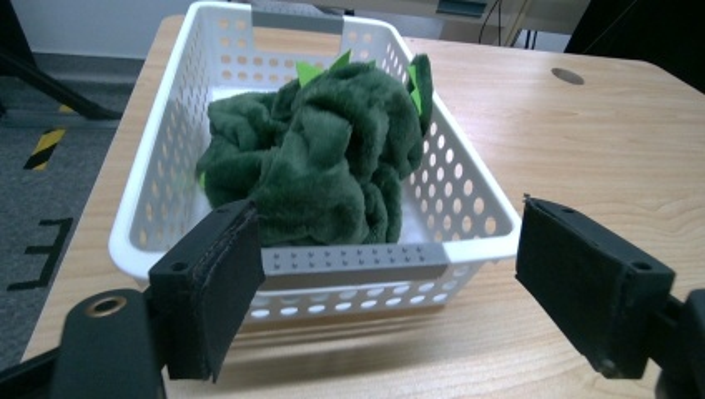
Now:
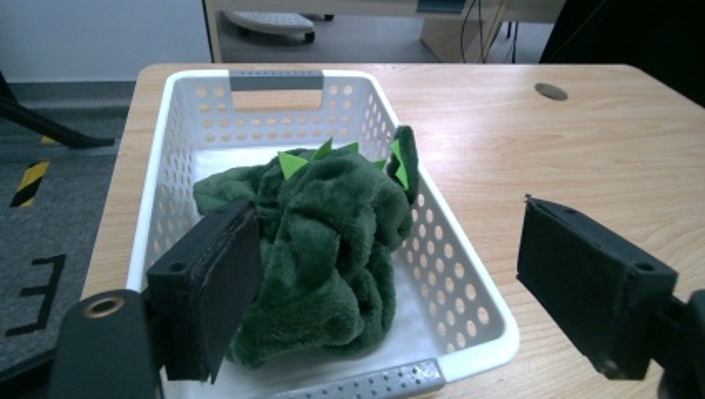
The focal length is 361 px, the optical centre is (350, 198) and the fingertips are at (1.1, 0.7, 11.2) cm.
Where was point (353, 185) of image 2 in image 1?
[369, 81]
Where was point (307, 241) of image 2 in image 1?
[319, 126]
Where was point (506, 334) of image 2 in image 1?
[512, 233]
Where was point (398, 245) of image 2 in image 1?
[407, 173]
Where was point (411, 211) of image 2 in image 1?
[422, 141]
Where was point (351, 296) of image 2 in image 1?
[359, 191]
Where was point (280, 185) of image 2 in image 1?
[295, 96]
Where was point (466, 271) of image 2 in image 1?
[475, 186]
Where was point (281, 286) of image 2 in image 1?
[290, 168]
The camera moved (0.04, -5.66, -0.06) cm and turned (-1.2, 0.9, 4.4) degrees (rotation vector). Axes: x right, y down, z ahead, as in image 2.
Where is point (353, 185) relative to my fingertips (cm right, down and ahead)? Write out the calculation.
Same point in image 1: (369, 81)
Lens distortion: small
Corrected for the turn = (369, 81) rotated by (1.2, -0.9, -4.4) degrees = (354, 72)
Shift in y = 72 - 185 = -113 px
Pixels from centre = 72 - 198 = -126 px
Depth = (focal length * move down - pixels from centre * move ahead) / shift = (361 * (-5.66) - (-126) * (-0.06)) / (-113) = (-2043.26 - 7.56) / (-113) = -2050.82 / (-113) = 18.1 cm
Right of the camera = (x - centre x) * depth / focal length = (353 - 350) * 18.1 / 361 = 0.2 cm
Down from the camera = (y - centre y) * depth / focal length = (185 - 198) * 18.1 / 361 = -0.7 cm
From the fingertips = (right, down, depth) - fingertips = (0.2, -0.7, 18.1) - (1.1, 0.7, 11.2) = (-0.9, -1.4, 6.9) cm
Would closing now pinch that exact spot? no
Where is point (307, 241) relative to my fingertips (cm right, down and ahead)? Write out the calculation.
Same point in image 1: (319, 126)
Lens distortion: small
Corrected for the turn = (319, 126) rotated by (1.2, -0.9, -4.4) degrees = (307, 121)
Shift in y = 121 - 241 = -120 px
Pixels from centre = 121 - 198 = -77 px
Depth = (focal length * move down - pixels from centre * move ahead) / shift = (361 * (-5.66) - (-77) * (-0.06)) / (-120) = (-2043.26 - 4.62) / (-120) = -2047.88 / (-120) = 17.1 cm
Right of the camera = (x - centre x) * depth / focal length = (307 - 350) * 17.1 / 361 = -2.0 cm
Down from the camera = (y - centre y) * depth / focal length = (241 - 198) * 17.1 / 361 = 2.0 cm
From the fingertips = (right, down, depth) - fingertips = (-2.0, 2.0, 17.1) - (1.1, 0.7, 11.2) = (-3.1, 1.3, 5.9) cm
Would closing now pinch that exact spot? no
